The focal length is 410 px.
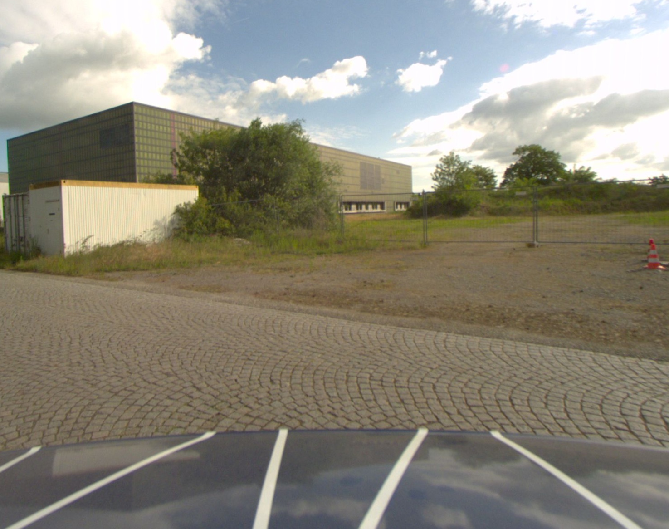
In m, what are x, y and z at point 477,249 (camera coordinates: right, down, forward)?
(4.96, -0.61, 15.51)

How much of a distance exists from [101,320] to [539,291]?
782cm

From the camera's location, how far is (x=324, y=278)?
10.1m

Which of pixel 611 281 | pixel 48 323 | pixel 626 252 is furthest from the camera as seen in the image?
pixel 626 252

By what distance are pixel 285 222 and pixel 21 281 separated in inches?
491

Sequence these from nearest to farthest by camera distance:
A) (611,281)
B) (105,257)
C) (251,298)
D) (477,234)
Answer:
1. (251,298)
2. (611,281)
3. (105,257)
4. (477,234)

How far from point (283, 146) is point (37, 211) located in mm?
12007

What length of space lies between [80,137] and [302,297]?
116 ft

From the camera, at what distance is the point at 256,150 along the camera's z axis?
69.5 feet

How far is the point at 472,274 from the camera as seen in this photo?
10342 mm

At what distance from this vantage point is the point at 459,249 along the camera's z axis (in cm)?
1568

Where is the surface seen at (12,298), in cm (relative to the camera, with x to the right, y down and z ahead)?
(-684, 74, 803)

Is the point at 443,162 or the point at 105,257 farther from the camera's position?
the point at 443,162

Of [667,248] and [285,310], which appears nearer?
[285,310]

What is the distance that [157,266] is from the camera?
1165cm

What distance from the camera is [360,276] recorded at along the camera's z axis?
10.3 meters

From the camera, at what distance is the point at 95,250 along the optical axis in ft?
44.5

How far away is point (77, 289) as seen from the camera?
29.3ft

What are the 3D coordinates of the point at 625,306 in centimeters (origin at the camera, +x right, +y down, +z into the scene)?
(446, 61, 718)

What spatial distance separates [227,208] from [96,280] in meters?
9.09

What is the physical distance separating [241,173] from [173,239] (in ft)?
19.3

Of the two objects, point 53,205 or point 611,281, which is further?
point 53,205

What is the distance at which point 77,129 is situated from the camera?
109 feet
